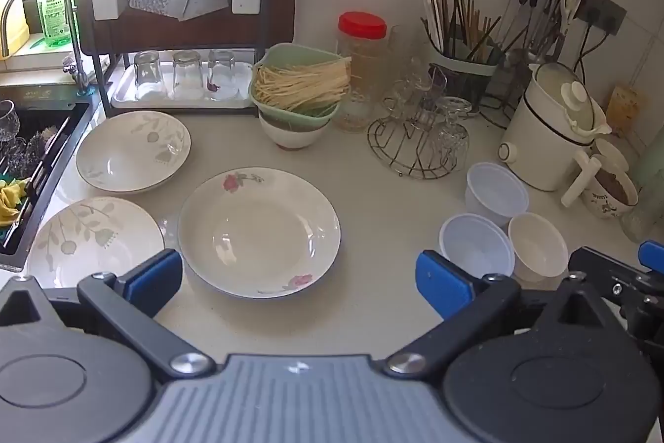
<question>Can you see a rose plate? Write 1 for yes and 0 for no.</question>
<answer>1</answer>
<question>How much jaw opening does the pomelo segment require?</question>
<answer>This image doesn't seem to have a pomelo segment in it.</answer>
